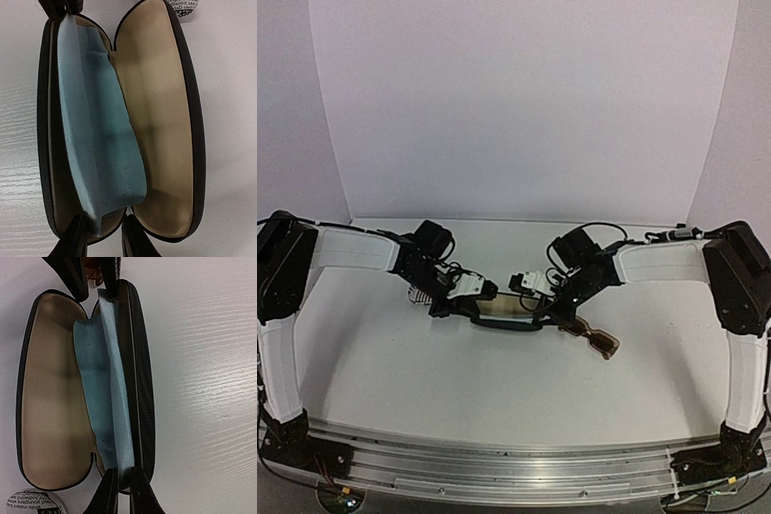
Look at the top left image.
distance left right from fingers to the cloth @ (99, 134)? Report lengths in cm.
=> Left 0.3cm.
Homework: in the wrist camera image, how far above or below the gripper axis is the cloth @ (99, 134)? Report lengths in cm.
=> Up 3.5cm.
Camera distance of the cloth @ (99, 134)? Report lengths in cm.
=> Approximately 11.2cm.
